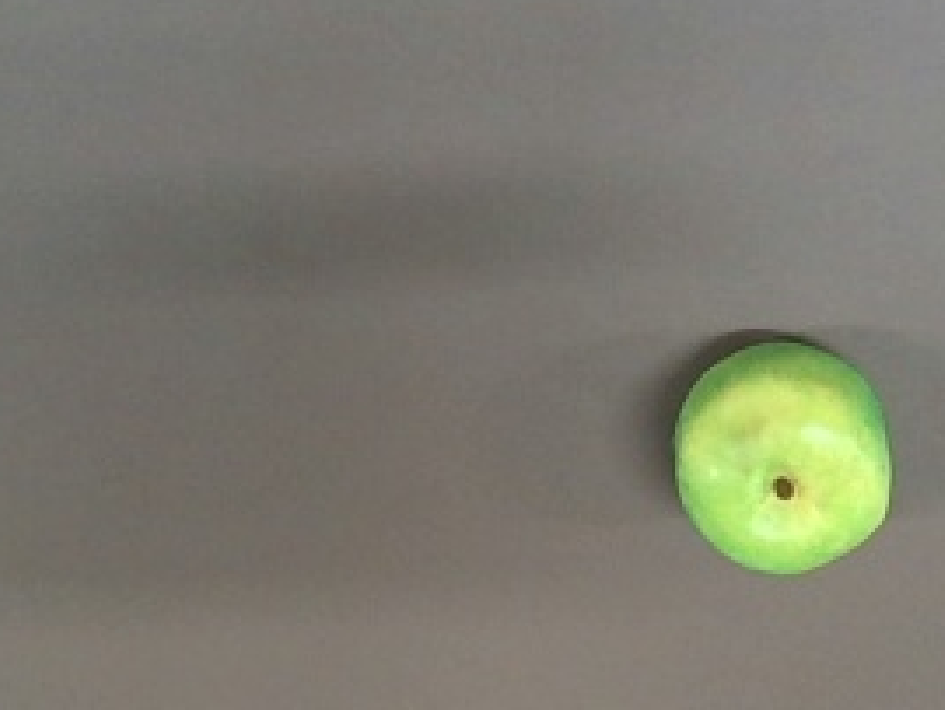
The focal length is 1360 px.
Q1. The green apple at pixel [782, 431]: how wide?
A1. 7.6cm

